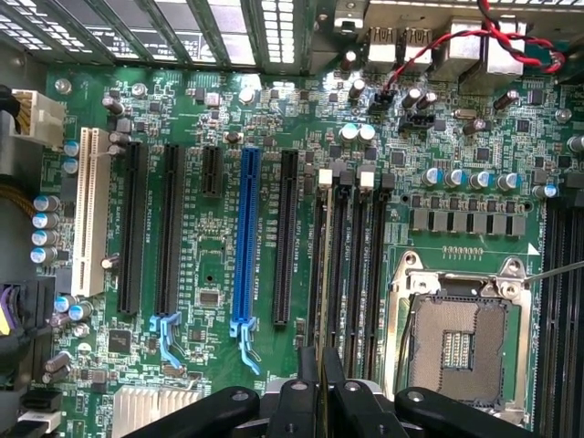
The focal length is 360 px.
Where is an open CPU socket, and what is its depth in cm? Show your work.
Location: (456, 343)
Edges: (388, 332), (529, 341)
Span in the image = √((529 − 388)² + (341 − 332)²) = 141 px
True span ≈ 7.7 cm
Distance = focal length × true span / span in the image = 360 × 7.7 / 141 = 19.7 cm
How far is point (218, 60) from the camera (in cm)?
18.6
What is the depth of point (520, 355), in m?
0.19
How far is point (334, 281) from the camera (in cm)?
19.3
